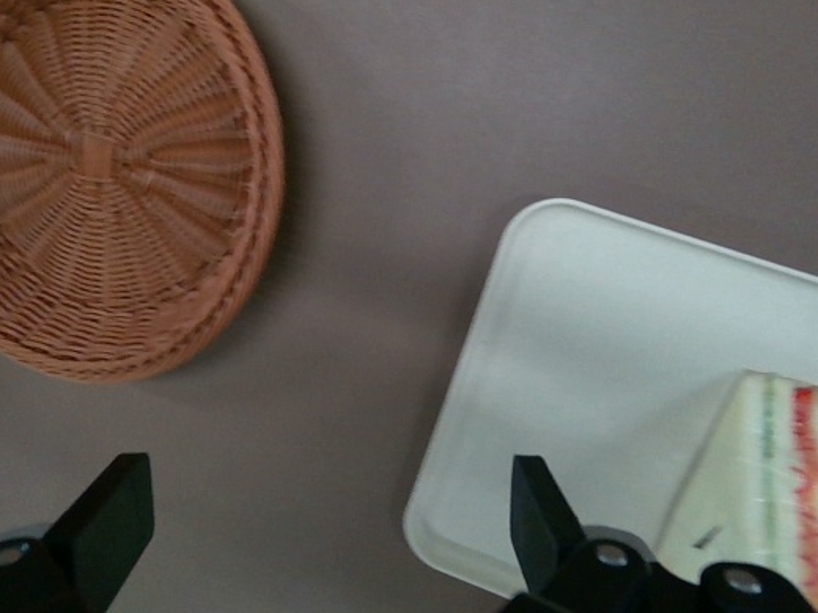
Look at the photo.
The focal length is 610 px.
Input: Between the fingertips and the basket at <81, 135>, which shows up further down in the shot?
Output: The fingertips
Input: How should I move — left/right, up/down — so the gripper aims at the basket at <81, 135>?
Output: 19.4 cm to the left; 9.9 cm up
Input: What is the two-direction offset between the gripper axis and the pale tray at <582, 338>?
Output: 13.9 cm to the right; 2.8 cm down
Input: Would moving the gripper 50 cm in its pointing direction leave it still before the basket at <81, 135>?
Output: No
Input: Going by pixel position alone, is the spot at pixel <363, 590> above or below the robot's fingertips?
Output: Below
